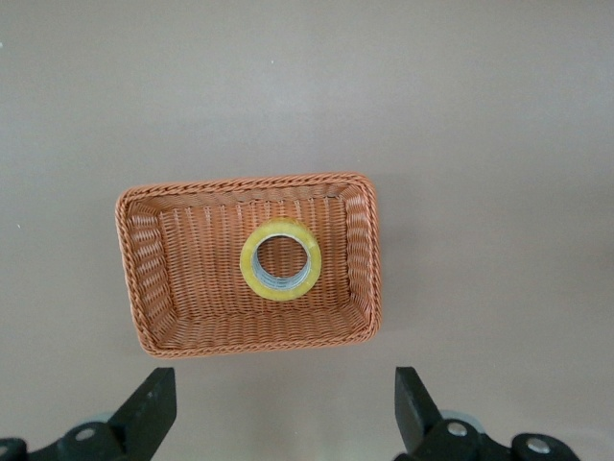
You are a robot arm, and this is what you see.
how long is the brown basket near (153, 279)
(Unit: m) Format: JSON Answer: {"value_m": 0.344}
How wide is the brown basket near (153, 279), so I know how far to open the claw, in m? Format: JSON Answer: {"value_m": 0.236}
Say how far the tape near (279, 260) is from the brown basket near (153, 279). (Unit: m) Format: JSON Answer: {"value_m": 0.183}
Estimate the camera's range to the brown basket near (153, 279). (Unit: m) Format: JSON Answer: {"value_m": 0.533}
